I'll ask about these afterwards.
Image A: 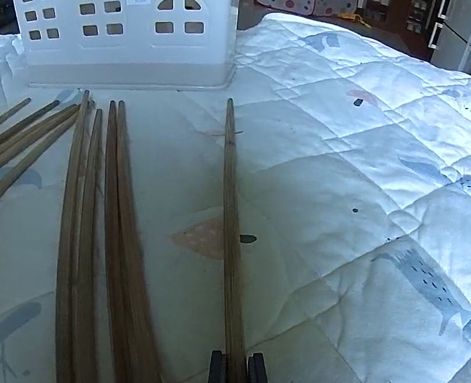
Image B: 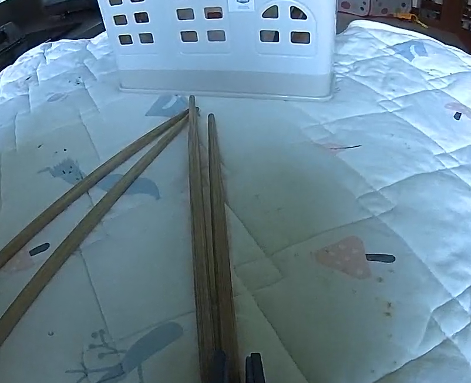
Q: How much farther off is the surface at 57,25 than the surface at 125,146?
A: around 53.8 centimetres
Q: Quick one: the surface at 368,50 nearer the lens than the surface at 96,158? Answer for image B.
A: no
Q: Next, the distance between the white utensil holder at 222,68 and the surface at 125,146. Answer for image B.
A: around 9.7 centimetres
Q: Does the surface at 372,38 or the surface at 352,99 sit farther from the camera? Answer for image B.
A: the surface at 372,38
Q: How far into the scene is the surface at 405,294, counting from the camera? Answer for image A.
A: around 15.1 centimetres
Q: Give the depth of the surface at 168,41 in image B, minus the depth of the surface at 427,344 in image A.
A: 14.2 centimetres
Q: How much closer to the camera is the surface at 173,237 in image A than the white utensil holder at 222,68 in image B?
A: 10.8 centimetres
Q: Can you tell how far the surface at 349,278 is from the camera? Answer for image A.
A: around 15.6 centimetres
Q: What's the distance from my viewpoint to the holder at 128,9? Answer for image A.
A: around 24.1 centimetres
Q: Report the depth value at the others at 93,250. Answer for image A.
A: around 15.8 centimetres
